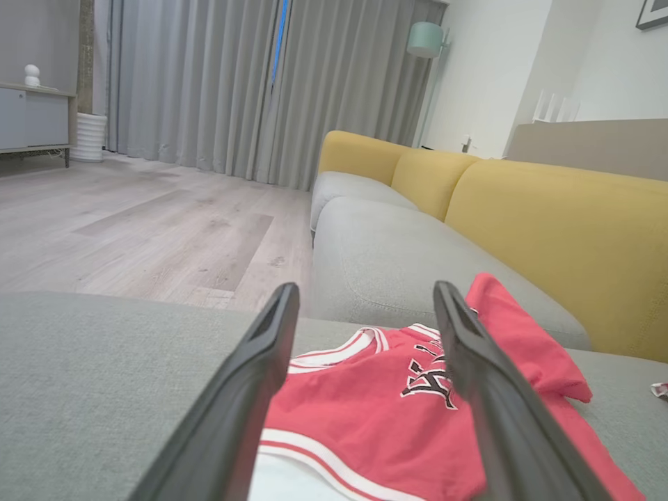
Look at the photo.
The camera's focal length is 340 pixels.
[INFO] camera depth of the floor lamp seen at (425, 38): 111.4 in.
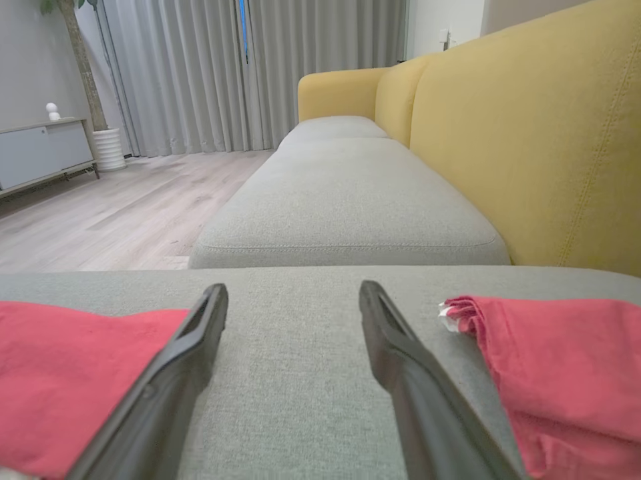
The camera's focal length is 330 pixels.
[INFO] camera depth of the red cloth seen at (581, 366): 7.4 in.
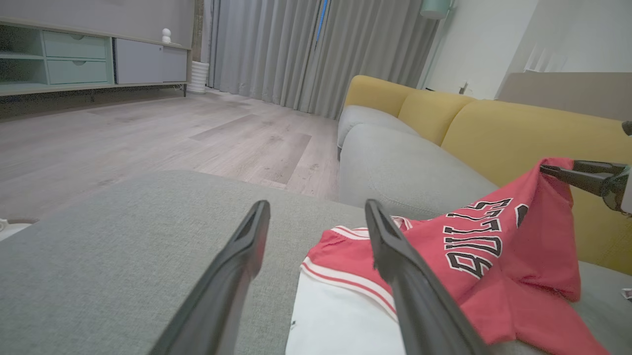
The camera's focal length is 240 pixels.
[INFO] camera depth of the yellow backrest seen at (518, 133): 37.1 in.
